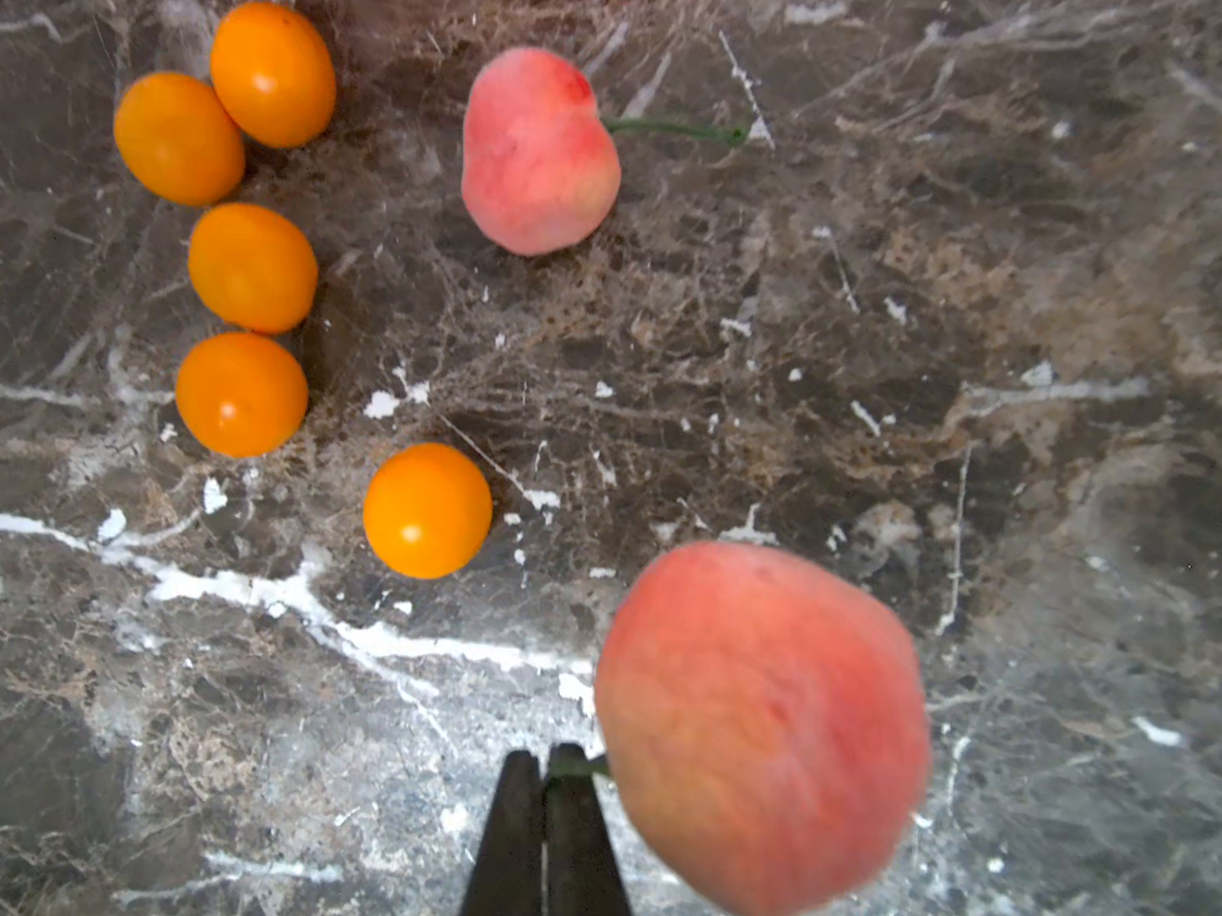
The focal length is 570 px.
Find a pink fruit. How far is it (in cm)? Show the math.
Position in the image: (540, 150)
Edge pixels: (464, 151), (616, 151)
Size in the image = 616 - 464 = 152 px
Physical size: about 3.7 cm
Distance from the camera = focal length * physical size / size in the image = 570 * 3.7 / 152 = 13.9 cm
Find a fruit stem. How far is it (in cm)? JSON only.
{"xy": [730, 136], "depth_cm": 15.8}
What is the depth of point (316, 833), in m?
0.176
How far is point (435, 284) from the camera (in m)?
0.172
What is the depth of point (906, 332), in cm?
15.0
